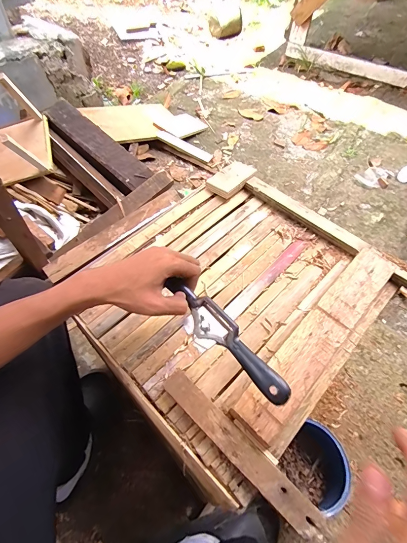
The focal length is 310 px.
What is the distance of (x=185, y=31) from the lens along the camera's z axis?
1.915m

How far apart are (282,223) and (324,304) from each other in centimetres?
18.3

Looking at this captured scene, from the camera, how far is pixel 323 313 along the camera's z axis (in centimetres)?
45.0

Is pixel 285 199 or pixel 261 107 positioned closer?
pixel 285 199

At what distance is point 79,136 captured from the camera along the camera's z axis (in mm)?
1056

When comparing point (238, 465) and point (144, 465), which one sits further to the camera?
point (144, 465)

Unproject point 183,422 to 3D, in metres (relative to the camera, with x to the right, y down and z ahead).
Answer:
(-0.026, 0.186, 0.403)

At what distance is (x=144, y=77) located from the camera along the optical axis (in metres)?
1.645

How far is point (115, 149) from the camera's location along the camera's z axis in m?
1.055

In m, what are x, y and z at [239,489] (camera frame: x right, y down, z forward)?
(0.038, 0.239, 0.371)

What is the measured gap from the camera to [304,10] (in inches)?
62.14

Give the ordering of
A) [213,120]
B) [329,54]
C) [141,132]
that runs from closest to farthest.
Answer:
1. [141,132]
2. [213,120]
3. [329,54]

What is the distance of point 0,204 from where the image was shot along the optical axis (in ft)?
1.952

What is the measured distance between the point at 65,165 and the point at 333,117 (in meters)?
1.296

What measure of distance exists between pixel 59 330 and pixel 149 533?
497 mm

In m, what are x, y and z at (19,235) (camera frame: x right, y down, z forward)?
(-0.438, -0.087, 0.702)

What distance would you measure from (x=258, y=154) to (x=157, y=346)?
113.0 centimetres

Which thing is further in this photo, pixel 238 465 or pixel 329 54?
pixel 329 54

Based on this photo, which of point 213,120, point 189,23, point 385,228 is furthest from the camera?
point 189,23

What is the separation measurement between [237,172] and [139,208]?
437 millimetres

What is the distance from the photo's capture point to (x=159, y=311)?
33.3 centimetres

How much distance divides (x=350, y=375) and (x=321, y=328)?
19.65 inches

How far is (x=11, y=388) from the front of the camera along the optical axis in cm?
40.6
